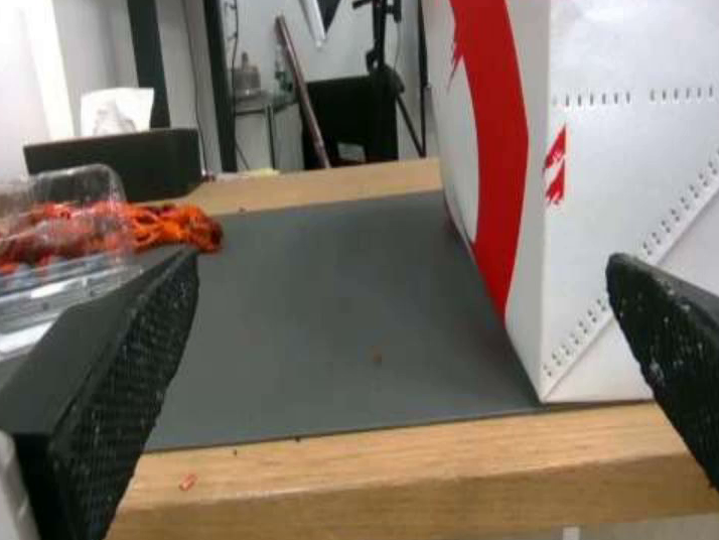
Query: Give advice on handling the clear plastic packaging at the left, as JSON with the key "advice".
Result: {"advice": "Grip it gently, as thin clear plastic can bend or crush, and keep it level so nothing inside spills out."}
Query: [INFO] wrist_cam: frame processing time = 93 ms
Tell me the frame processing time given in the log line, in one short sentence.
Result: The frame processing time is 93 ms.
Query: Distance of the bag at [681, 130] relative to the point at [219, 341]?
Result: About 10.4 inches, straight-line.
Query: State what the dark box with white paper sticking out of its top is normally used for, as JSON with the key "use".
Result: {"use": "dispensing tissues"}
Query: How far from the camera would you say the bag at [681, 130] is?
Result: Looks like 7.6 inches.
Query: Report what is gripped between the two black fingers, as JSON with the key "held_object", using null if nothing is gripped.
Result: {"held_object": null}
